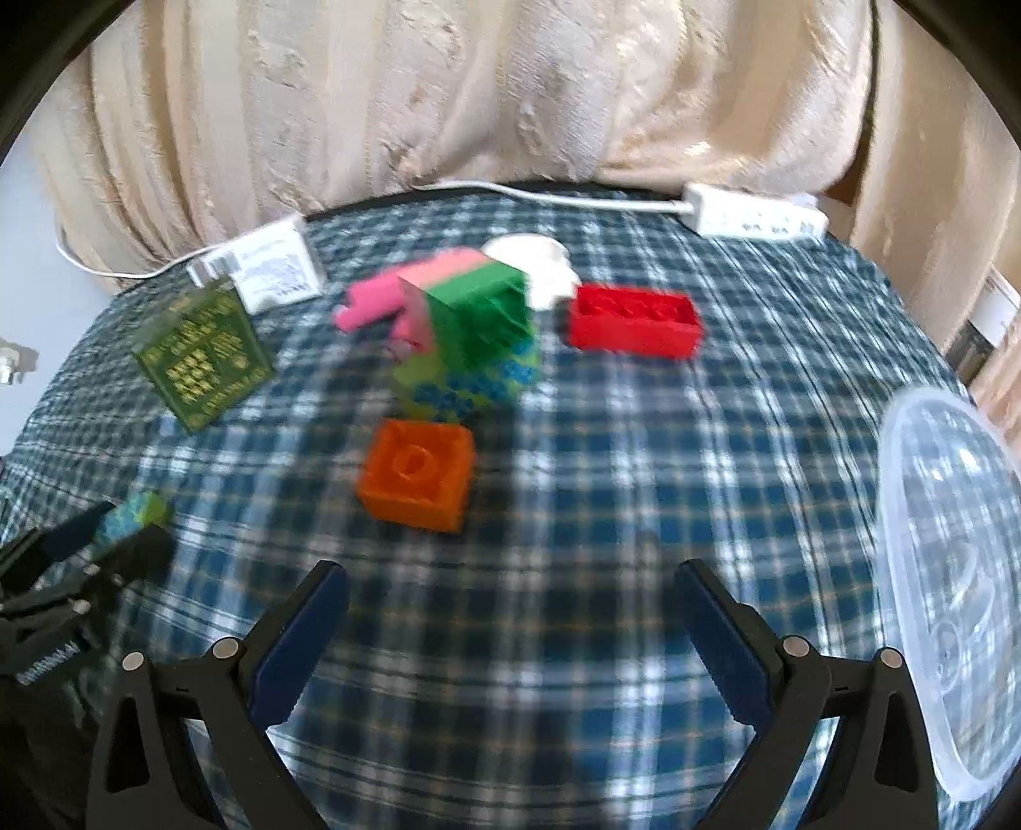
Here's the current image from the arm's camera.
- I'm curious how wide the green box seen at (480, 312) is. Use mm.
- about 34 mm
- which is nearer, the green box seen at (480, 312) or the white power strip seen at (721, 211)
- the green box
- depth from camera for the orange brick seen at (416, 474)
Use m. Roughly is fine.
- about 0.13 m
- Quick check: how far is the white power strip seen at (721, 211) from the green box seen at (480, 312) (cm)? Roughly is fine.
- about 29 cm
